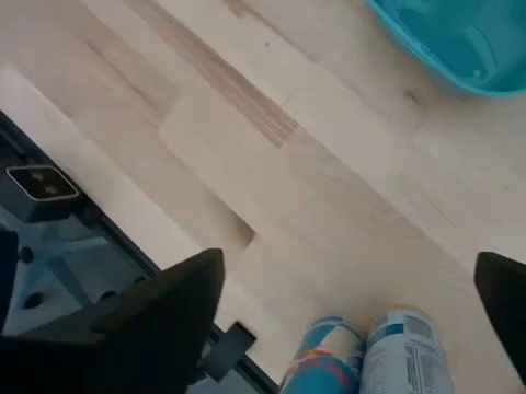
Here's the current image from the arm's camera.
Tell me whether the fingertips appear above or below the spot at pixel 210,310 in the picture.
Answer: Above
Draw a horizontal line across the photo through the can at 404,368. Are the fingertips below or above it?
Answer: Above
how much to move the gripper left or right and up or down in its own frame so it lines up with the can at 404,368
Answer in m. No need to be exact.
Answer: 0.04 meters to the right, 0.10 meters down
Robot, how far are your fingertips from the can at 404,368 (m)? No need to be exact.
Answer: Around 0.12 meters
